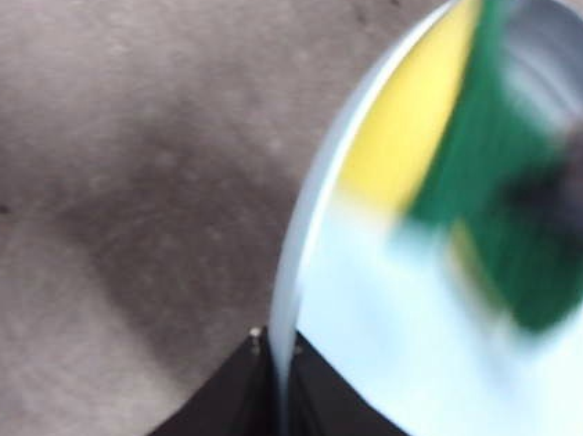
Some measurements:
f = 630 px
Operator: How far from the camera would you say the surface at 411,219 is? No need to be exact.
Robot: 17 centimetres from the camera.
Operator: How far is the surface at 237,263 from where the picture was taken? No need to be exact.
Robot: I'd estimate 27 centimetres.
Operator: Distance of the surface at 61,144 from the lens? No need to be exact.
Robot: I'd say 24 centimetres.
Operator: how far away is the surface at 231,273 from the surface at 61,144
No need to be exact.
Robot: Around 9 centimetres, point to point.
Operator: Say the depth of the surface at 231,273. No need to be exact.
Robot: The depth is 26 centimetres.
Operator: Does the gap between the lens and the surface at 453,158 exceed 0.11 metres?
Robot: yep
